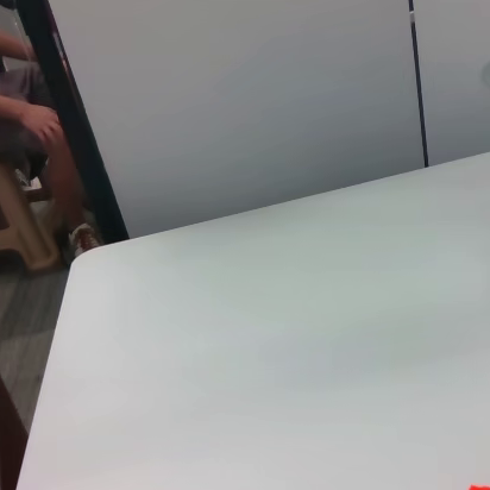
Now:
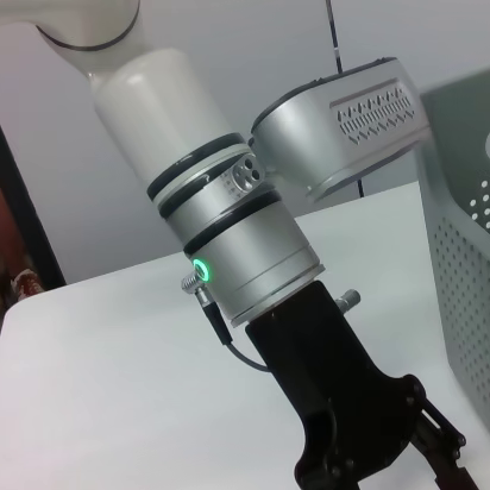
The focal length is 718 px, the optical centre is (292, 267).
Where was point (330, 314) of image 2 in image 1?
moved
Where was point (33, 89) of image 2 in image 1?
[107, 43]
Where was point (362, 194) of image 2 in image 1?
[427, 163]
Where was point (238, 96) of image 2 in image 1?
[308, 58]
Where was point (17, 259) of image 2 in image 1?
[75, 214]
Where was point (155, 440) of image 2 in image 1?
[215, 393]
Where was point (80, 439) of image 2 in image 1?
[142, 387]
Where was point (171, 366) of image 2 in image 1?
[232, 324]
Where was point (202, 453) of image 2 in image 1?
[261, 409]
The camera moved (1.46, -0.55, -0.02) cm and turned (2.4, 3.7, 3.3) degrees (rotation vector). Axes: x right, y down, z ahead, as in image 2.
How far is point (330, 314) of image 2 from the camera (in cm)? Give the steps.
Match in image 1: it moved, so can't triangulate
Depth ≈ 35.0 cm
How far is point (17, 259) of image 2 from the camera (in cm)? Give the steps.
Match in image 1: (75, 214)
Lens distortion: small
Corrected for the turn = (75, 214) rotated by (-2.4, -3.7, -3.3) degrees = (22, 257)
Parallax in x = 22 − 17 = 5 px, too small to triangulate
Depth ≈ 243.9 cm
